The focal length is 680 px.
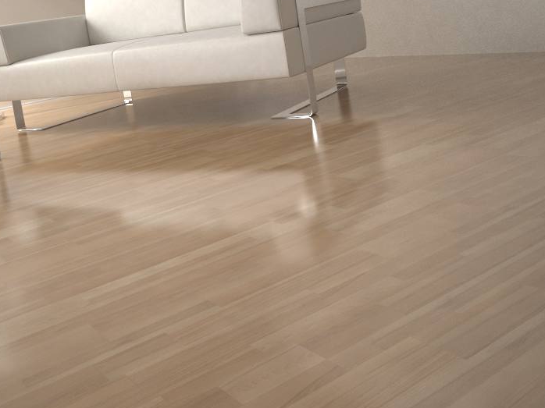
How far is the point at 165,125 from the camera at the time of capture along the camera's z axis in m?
3.14

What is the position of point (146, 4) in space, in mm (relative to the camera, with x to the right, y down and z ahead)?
(-687, -1078, 3586)

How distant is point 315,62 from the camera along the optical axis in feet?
9.30

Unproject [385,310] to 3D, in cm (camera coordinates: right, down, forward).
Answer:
(17, 16, 112)

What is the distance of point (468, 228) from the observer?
1.40 meters

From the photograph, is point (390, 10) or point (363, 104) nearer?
point (363, 104)

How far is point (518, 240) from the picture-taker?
51.7 inches

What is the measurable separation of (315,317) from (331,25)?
209cm

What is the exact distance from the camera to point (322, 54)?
2896 millimetres

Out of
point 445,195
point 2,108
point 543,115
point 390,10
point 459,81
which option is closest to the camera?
point 445,195

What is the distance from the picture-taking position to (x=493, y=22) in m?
3.86

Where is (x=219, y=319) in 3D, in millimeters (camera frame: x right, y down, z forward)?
(-87, 184, 1171)

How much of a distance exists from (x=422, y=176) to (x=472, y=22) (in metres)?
2.53

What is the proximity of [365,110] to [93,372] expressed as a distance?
193 cm

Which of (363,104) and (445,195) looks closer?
(445,195)

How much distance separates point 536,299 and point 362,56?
3.85 metres

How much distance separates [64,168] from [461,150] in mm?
1404

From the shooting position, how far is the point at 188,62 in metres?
2.83

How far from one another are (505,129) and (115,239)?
48.3 inches

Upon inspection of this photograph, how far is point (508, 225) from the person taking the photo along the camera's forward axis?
1.39m

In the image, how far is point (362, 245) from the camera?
1.39m

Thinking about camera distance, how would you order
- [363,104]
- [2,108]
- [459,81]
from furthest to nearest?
[2,108] > [459,81] > [363,104]

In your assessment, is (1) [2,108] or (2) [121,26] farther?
(1) [2,108]
